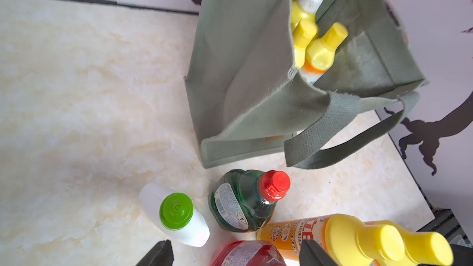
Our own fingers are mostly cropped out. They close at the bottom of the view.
What's the lateral misalignment of the white bottle at (176, 211) relative to the jaws?
0.048 m left
